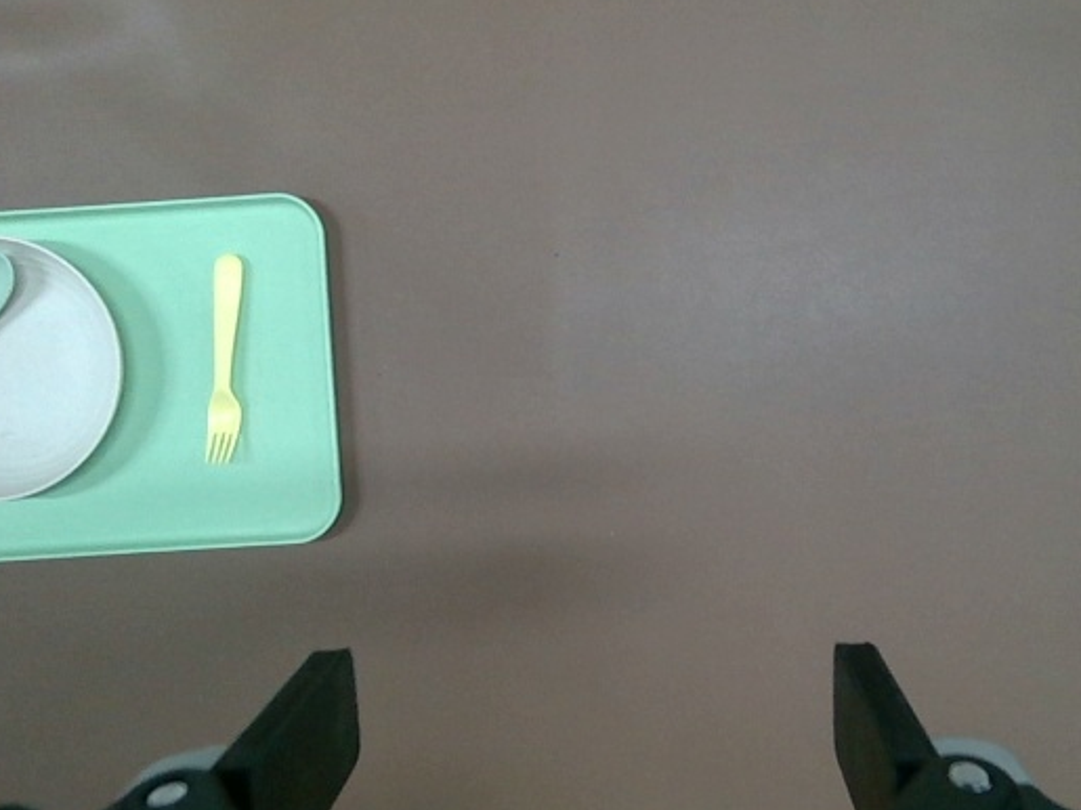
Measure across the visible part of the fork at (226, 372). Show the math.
True size ~ 15.9 cm
Edge pixels: (222, 463), (232, 255)
Size in pixels = sqrt((232 - 222)**2 + (463 - 255)**2) = 208 px
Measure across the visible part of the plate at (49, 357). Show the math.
True size ~ 18.1 cm
Edge pixels: (47, 250), (47, 487)
Size in pixels = 487 - 250 = 237 px
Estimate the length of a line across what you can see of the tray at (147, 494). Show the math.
True size ~ 26.6 cm
Edge pixels: (137, 204), (159, 550)
Size in pixels = sqrt((159 - 137)**2 + (550 - 204)**2) = 347 px
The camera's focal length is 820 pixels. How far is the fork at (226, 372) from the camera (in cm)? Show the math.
Distance from the camera = focal length * true size / size in pixels = 820 * 15.9 / 208 = 62.7 cm
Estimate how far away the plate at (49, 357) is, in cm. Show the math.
Distance from the camera = focal length * true size / size in pixels = 820 * 18.1 / 237 = 62.6 cm
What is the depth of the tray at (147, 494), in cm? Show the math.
Distance from the camera = focal length * true size / size in pixels = 820 * 26.6 / 347 = 62.9 cm
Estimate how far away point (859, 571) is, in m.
0.618
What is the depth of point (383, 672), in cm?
62.1
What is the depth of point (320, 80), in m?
0.621
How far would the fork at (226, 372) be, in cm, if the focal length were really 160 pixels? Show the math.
Distance from the camera = focal length * true size / size in pixels = 160 * 15.9 / 208 = 12.2 cm
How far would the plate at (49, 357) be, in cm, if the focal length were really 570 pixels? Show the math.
Distance from the camera = focal length * true size / size in pixels = 570 * 18.1 / 237 = 43.5 cm
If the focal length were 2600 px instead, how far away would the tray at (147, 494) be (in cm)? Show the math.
Distance from the camera = focal length * true size / size in pixels = 2600 * 26.6 / 347 = 199.3 cm
